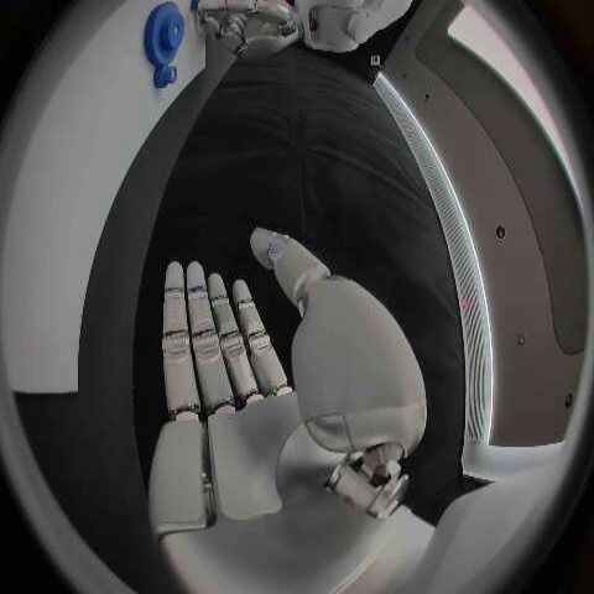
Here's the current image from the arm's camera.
proximity winner the point at <338, 212> vs the point at <422, 219>: the point at <338, 212>
proximity winner the point at <390, 275> vs the point at <402, 154>: the point at <390, 275>
proximity winner the point at <220, 131> vs the point at <275, 125>: the point at <220, 131>
distance from camera to the point at <236, 136>: 0.669 m
Distance (the point at <402, 154>, the point at <390, 275>): 1.167 m
